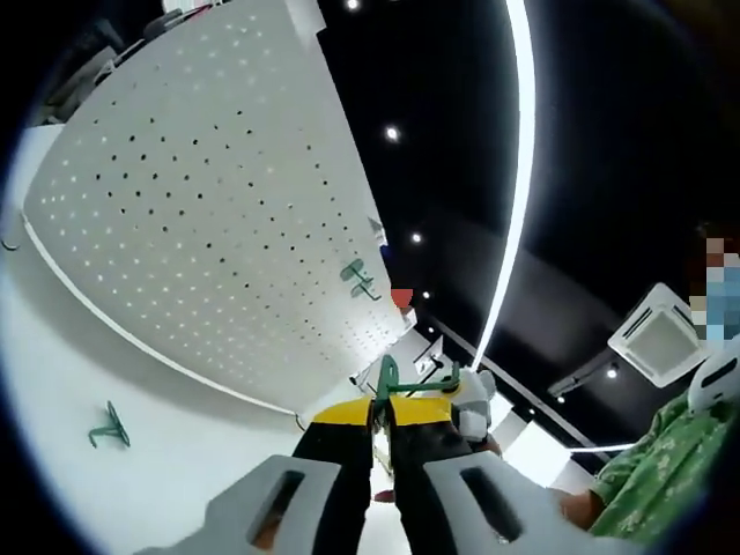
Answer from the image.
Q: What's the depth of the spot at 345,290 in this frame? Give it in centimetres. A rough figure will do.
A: 41 centimetres
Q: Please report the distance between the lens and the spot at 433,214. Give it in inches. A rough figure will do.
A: 126 inches
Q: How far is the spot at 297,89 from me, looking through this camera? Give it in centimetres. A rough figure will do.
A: 19 centimetres
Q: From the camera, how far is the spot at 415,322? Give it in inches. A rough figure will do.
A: 225 inches
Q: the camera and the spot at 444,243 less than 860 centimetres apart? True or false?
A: True
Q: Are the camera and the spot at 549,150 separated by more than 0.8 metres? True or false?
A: True
